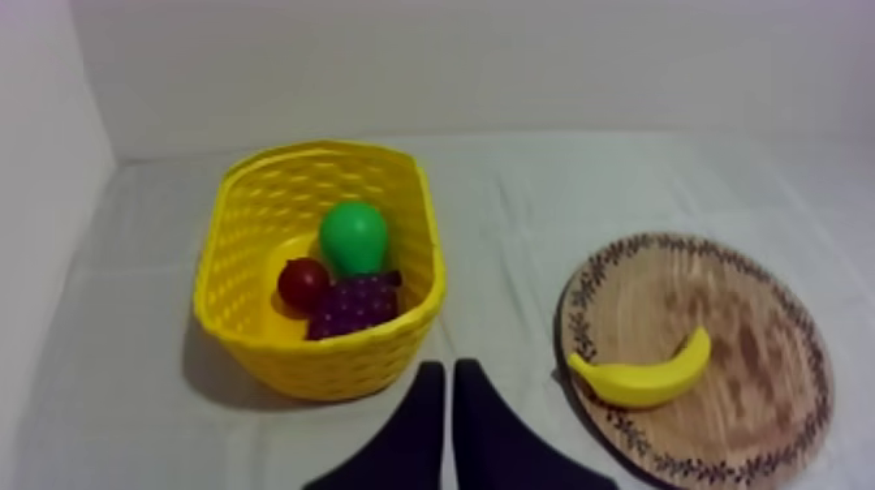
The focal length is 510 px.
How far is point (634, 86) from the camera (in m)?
0.664
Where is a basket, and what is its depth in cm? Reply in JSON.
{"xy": [284, 185], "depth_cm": 47.6}
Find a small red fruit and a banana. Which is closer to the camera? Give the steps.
Small red fruit: pixel (305, 279), depth ~ 43.0 cm
Banana: pixel (633, 387), depth ~ 36.9 cm
Compare the depths: 36.9 < 43.0
Closer to the camera: banana
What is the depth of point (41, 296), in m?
0.423
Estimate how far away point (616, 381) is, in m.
0.375
